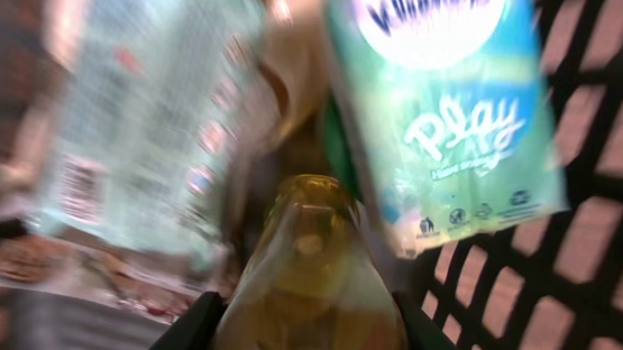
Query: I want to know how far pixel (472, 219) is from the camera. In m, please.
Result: I'd say 0.095 m.
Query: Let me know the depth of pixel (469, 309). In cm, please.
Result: Depth: 15.8 cm.
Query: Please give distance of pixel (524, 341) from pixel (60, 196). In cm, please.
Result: Roughly 18.6 cm.
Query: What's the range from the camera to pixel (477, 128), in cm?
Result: Looks like 9.2 cm.
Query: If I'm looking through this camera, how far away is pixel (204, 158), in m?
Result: It's roughly 0.152 m from the lens.
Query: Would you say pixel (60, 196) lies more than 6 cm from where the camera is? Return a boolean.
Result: True
